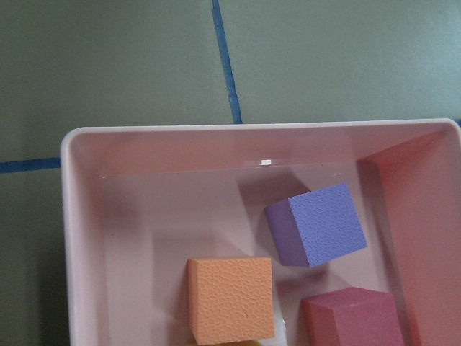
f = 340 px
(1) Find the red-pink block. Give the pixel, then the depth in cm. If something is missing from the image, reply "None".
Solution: 353,317, 27.8 cm
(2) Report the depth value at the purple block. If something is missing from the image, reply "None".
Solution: 28.8 cm
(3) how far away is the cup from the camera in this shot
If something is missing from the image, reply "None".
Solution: None
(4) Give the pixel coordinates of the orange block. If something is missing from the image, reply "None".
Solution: 230,298
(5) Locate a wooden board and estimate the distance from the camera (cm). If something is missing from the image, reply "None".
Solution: None
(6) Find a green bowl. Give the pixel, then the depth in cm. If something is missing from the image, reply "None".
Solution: None
